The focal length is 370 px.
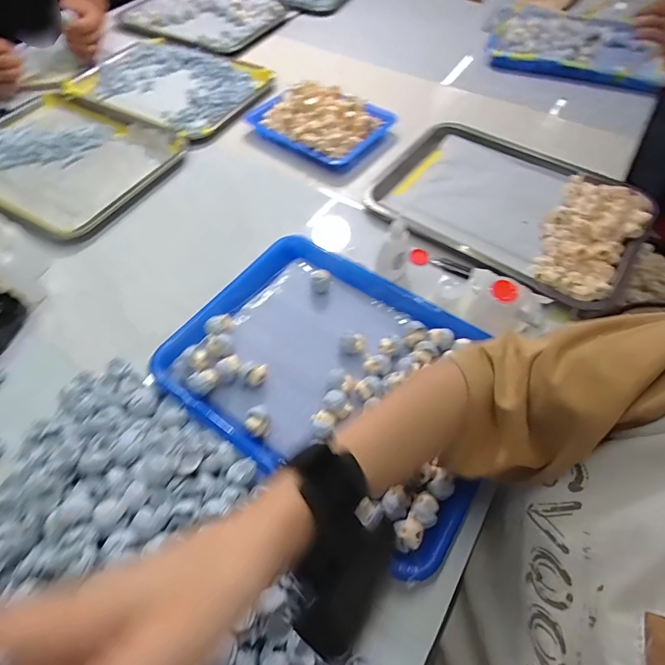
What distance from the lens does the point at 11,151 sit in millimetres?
601

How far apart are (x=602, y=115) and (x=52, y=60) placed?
1112 mm

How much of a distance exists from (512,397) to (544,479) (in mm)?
64

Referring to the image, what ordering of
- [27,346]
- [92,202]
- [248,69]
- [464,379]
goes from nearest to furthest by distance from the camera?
[464,379] < [27,346] < [92,202] < [248,69]

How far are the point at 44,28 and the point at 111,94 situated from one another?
58.5cm

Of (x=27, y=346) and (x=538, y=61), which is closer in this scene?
(x=27, y=346)

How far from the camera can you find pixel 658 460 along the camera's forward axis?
0.189m

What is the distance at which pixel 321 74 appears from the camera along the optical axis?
0.919 m

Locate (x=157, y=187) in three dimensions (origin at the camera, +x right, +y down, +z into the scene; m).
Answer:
(-0.270, -0.225, 0.574)

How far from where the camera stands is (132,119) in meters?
0.653

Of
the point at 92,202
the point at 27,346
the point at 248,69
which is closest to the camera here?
the point at 27,346

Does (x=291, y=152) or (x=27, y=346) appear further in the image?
(x=291, y=152)

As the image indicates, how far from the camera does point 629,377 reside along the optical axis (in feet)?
0.664

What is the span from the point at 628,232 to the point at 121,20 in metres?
1.070

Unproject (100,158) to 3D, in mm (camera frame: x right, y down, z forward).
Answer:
(-381, -287, 609)

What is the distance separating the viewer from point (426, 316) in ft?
1.406

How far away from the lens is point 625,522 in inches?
7.60

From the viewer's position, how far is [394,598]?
1.014 ft

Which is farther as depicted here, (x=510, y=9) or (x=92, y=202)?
(x=510, y=9)

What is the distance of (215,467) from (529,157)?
623 millimetres

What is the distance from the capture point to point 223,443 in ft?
1.115

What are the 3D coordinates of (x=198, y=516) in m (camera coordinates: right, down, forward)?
(-0.108, 0.147, 0.300)

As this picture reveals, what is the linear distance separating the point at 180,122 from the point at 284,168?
0.722 ft
